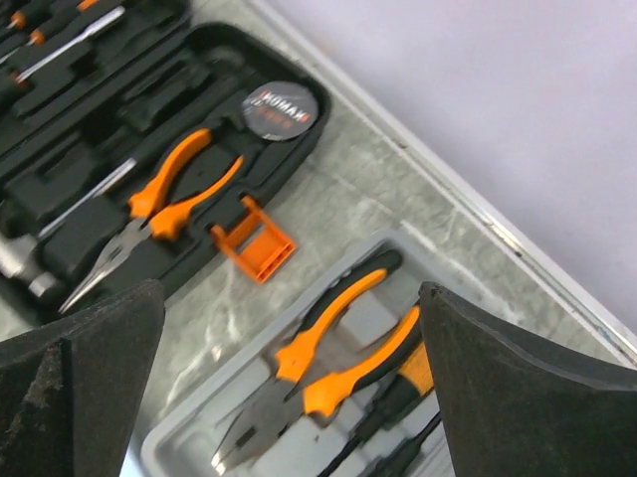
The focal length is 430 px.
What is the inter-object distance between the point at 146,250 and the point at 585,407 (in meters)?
0.252

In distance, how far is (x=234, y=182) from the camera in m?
0.287

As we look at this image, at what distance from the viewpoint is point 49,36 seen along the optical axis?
34.2 centimetres

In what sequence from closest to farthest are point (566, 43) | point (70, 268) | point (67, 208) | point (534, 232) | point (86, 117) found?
1. point (566, 43)
2. point (70, 268)
3. point (67, 208)
4. point (86, 117)
5. point (534, 232)

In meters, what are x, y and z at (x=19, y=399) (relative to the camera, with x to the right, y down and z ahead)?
(-0.052, 0.028, 0.073)

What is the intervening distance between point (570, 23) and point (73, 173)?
1.021 ft

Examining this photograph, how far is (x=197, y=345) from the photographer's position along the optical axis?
27.0cm

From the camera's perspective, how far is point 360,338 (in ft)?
0.846

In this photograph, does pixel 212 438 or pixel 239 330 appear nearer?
pixel 212 438

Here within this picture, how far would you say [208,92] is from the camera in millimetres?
327

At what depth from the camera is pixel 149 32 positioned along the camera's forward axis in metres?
0.350

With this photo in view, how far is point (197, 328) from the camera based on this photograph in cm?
27.5

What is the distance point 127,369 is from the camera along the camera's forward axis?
4.65 inches

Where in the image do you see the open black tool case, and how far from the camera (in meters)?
(125,149), 0.309 meters

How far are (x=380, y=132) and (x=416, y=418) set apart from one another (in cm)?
21.4

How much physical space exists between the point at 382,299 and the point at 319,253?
55 millimetres

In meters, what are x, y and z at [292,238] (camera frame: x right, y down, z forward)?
(-0.019, 0.000, 0.304)

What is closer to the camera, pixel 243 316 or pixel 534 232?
pixel 243 316
